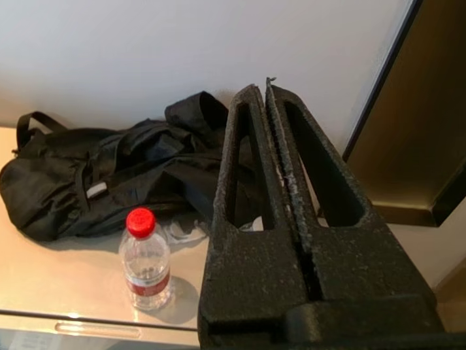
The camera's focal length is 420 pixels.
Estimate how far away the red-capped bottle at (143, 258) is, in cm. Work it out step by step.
Real span ≈ 6.0 cm
Opposite edges: (122, 263), (169, 253)
Span in pixels = √((169 − 122)² + (263 − 253)²) = 48 px
Distance from the camera = focal length × real span ÷ span in pixels = 420 × 6.0 ÷ 48 = 52.5 cm
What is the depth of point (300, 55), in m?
0.735
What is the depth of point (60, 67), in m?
0.782
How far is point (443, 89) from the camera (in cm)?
79.7
